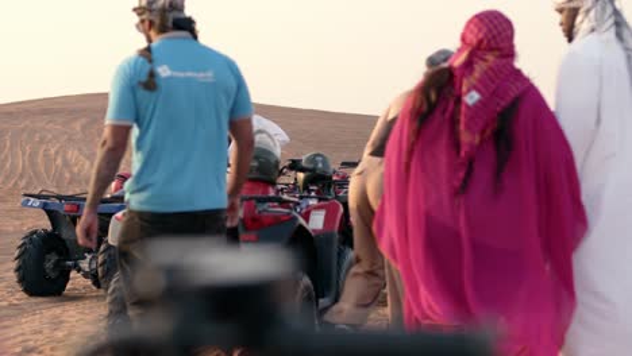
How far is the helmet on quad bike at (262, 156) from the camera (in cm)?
1383.0
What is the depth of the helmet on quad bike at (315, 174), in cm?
1755.2
